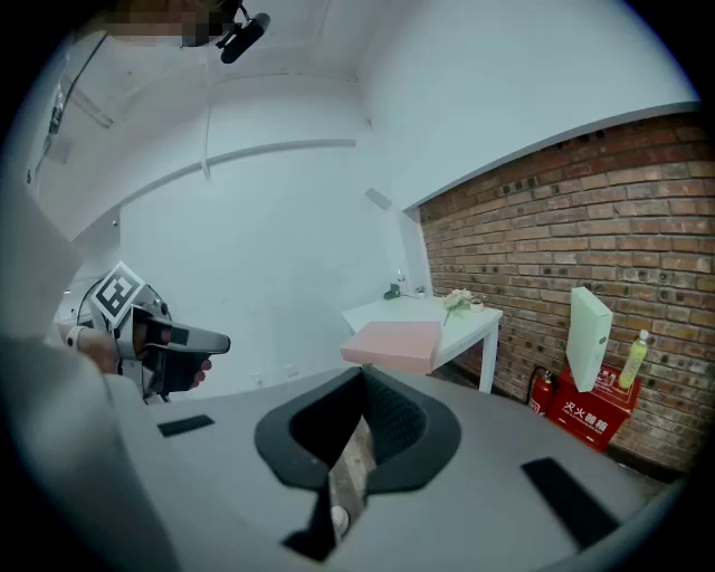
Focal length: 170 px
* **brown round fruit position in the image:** Not found.
* **extra depth of pixel <442, 323> over the pink folder @ <391, 345>:** 6.7 inches.
